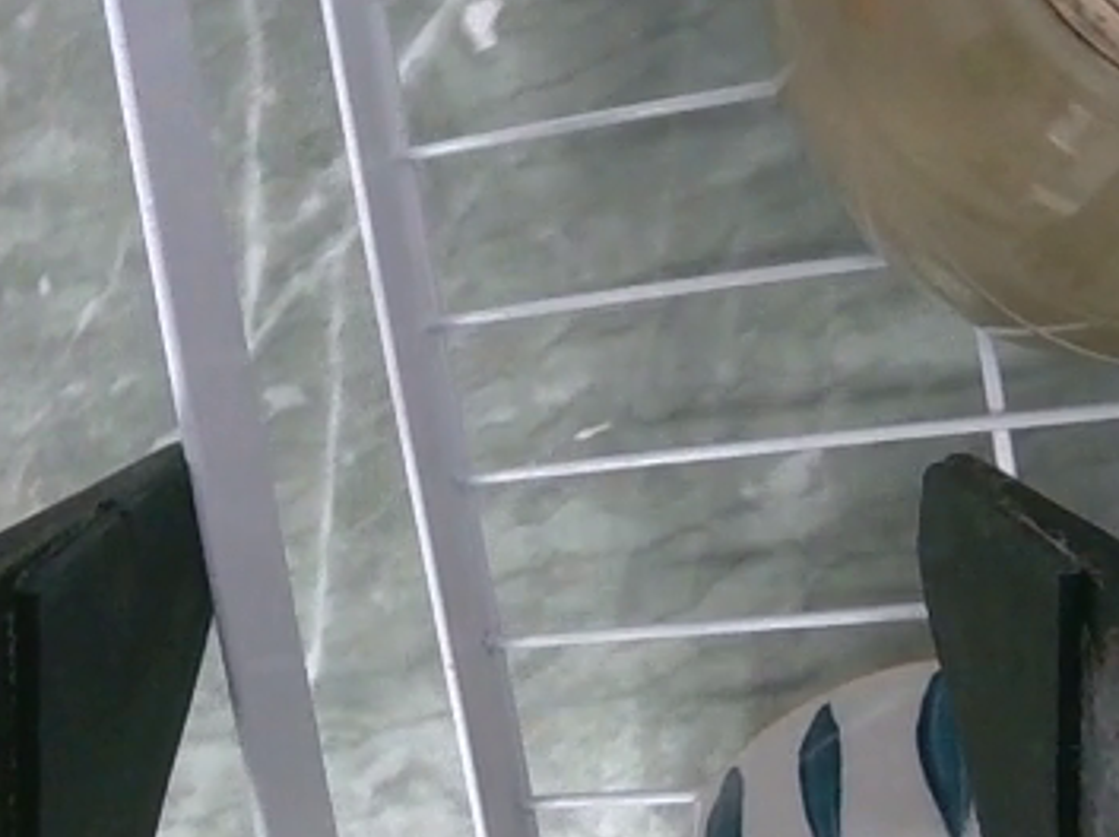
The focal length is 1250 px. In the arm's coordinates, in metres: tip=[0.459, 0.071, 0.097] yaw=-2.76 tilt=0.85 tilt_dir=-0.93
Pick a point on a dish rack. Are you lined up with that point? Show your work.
Dish rack: at (194, 264)
Spot straight below the gripper: (737, 387)
Error right in the image ≈ -0.039 m
Error up in the image ≈ 0.024 m
Image right, in the arm's axes = (cos(yaw), sin(yaw)) = (cos(-2.76), sin(-2.76)) = (-0.928, -0.372)
Image up, in the arm's axes = (-sin(yaw), cos(yaw)) = (0.372, -0.928)
Move = error right × image right + error up × image up = -0.039 × (-0.928, -0.372) + 0.024 × (0.372, -0.928) = (0.045, -0.008) m
Target = tip + move = (0.459, 0.071) + (0.045, -0.008) = (0.504, 0.063) m
Distance to move = √(0.045² + (-0.008)²) = 0.046 m
Lined up (within 0.02 m)? 0.046 ≥ 0.02, so no
